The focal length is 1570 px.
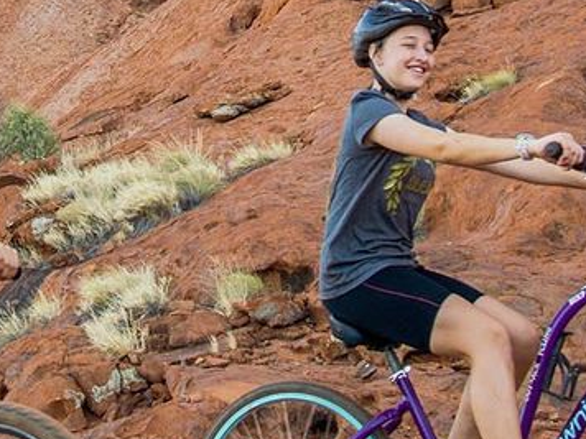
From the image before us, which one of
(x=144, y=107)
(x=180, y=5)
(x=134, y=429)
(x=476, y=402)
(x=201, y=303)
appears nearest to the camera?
(x=476, y=402)

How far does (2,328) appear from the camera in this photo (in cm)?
1178

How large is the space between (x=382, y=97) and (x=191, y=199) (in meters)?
8.28

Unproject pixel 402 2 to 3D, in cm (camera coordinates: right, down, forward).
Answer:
(33, -68, 505)

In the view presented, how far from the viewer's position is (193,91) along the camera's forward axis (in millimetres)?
19167

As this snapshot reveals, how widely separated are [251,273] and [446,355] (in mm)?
5660

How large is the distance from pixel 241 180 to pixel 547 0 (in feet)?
14.0

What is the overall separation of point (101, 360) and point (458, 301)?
510cm

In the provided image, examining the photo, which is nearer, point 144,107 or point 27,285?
point 27,285

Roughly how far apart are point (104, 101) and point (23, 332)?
10141 mm

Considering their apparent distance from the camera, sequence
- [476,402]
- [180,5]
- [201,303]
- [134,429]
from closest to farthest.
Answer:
[476,402] < [134,429] < [201,303] < [180,5]

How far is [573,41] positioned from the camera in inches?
539

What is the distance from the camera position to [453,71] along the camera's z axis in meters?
14.5

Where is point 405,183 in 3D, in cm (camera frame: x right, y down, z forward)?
(35, -11, 502)

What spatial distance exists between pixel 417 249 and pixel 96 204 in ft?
12.3

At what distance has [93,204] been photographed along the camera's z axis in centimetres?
1326

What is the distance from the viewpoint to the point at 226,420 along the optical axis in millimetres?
4944

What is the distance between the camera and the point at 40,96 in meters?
26.9

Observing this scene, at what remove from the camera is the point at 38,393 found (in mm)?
9190

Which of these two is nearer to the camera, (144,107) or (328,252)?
(328,252)

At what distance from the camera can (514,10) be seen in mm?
15722

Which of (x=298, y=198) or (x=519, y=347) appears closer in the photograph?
(x=519, y=347)

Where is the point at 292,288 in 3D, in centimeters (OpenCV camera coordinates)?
(-2, 46, 1040)
